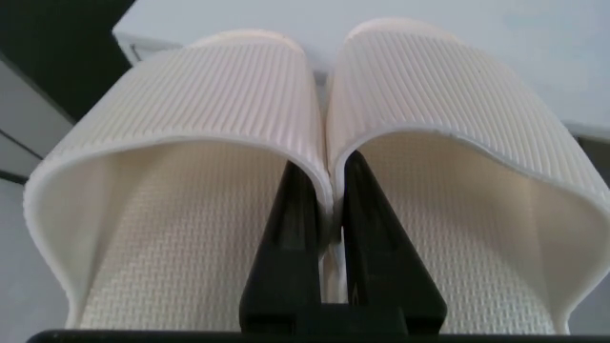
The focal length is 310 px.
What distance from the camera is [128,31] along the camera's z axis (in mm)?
321

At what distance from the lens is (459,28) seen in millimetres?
329

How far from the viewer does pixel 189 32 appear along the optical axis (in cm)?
32.0

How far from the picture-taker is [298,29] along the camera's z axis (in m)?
0.323
